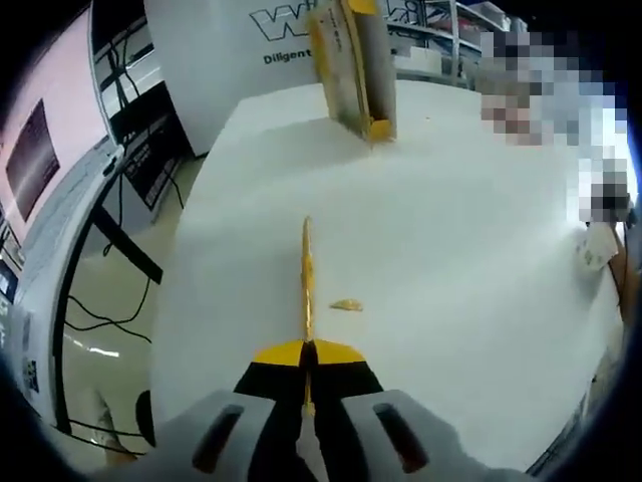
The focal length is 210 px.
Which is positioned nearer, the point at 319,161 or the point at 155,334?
the point at 155,334

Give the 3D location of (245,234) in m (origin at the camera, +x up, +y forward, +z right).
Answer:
(0.011, 0.232, -0.082)

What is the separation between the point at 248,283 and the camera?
19.2 centimetres

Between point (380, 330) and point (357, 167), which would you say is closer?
point (380, 330)

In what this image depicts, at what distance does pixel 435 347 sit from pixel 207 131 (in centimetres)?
266.7

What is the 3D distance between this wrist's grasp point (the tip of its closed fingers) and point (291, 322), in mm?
45

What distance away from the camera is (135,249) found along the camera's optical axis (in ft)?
1.044

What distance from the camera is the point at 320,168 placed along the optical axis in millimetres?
296

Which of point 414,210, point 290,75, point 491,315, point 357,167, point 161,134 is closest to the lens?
point 491,315

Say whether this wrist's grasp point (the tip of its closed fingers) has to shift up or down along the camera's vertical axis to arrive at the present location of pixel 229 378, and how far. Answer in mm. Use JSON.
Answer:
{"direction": "down", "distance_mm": 57}

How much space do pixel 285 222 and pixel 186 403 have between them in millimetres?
215

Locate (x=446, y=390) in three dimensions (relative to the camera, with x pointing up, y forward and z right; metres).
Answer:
(-0.111, 0.109, 0.099)

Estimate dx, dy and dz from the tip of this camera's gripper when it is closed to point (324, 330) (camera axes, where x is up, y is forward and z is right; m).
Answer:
(-0.017, 0.030, 0.008)

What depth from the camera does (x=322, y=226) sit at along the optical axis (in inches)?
8.84

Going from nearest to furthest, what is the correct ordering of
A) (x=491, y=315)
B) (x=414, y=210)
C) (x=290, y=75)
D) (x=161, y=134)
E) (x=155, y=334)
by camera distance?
1. (x=491, y=315)
2. (x=155, y=334)
3. (x=414, y=210)
4. (x=161, y=134)
5. (x=290, y=75)

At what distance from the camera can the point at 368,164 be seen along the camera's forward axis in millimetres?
289

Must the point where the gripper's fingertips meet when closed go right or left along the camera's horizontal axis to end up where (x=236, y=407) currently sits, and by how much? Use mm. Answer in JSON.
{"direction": "left", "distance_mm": 24}

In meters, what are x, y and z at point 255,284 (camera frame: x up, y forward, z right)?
(-0.038, 0.191, -0.058)

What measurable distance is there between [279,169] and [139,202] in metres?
1.711

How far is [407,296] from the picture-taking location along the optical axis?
0.164 meters

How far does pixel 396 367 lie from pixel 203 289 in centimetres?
19.2

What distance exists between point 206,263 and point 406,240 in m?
0.215

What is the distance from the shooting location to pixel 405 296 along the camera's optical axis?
0.164 meters

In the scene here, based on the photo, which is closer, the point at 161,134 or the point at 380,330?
the point at 380,330

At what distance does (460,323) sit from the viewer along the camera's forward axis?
13.8 centimetres

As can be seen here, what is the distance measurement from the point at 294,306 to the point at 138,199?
6.039 ft

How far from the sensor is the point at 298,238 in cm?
21.8
